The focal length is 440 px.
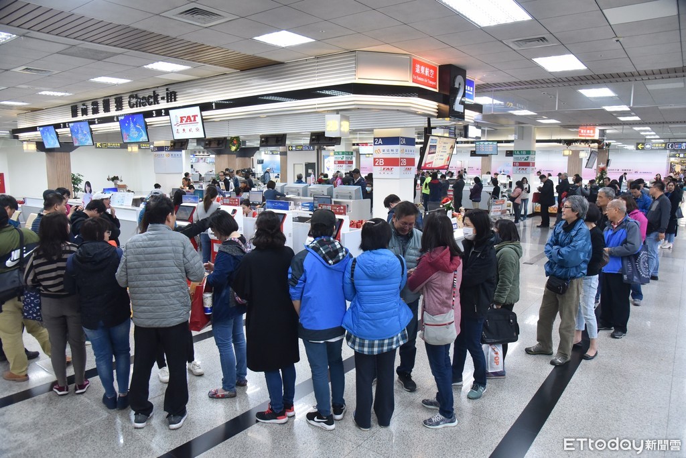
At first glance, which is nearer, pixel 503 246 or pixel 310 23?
pixel 503 246

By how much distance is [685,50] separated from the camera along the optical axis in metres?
6.44

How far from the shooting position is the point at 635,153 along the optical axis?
2942 cm

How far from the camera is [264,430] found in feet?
9.93

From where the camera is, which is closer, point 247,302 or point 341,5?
point 247,302

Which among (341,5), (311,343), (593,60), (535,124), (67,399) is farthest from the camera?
(535,124)

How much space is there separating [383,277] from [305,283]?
0.49 m

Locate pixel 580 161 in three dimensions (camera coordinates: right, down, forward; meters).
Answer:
(14.75, -4.20, 27.11)

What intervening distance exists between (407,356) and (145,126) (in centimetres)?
954

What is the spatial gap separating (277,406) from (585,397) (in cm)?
242

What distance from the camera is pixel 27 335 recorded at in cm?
481

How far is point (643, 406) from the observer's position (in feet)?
11.0

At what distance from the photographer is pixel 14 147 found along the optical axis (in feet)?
71.9

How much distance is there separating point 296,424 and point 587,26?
5715 mm

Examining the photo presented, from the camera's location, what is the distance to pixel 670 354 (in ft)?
14.1

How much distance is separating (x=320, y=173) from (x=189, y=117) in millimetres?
11182

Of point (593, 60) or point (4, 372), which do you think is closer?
point (4, 372)

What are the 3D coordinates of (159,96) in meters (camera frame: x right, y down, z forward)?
(-4.47, -3.21, 10.62)

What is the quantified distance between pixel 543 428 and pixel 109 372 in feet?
10.3

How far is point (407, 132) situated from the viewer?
9.21m

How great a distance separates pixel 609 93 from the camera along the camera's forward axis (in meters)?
10.2

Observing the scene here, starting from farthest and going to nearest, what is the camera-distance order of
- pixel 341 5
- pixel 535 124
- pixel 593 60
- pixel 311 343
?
1. pixel 535 124
2. pixel 593 60
3. pixel 341 5
4. pixel 311 343

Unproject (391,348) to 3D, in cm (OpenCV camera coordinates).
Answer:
(31, 76, 277)
